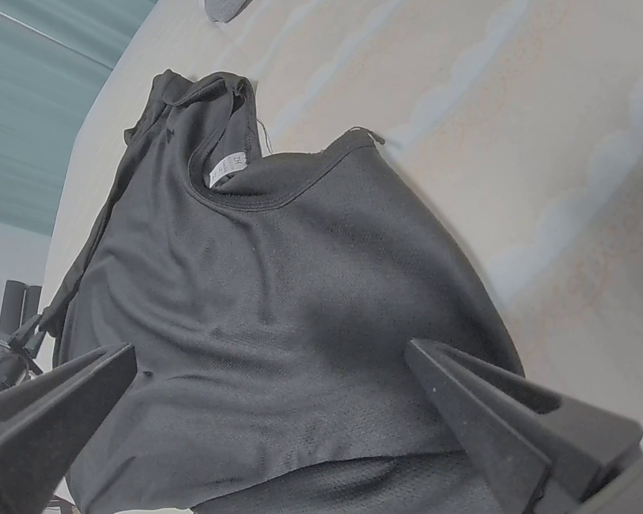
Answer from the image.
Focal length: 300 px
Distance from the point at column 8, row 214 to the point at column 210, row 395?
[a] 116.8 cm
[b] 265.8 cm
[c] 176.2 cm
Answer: b
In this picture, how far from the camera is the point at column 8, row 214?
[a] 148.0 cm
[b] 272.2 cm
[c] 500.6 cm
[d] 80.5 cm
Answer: a
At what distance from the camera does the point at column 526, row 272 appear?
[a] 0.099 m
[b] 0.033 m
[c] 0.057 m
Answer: a
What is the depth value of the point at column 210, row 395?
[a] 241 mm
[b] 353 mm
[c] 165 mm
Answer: c
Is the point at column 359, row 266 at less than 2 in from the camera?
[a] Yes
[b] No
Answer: b
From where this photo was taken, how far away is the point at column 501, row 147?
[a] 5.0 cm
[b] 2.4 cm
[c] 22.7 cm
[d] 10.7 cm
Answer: d
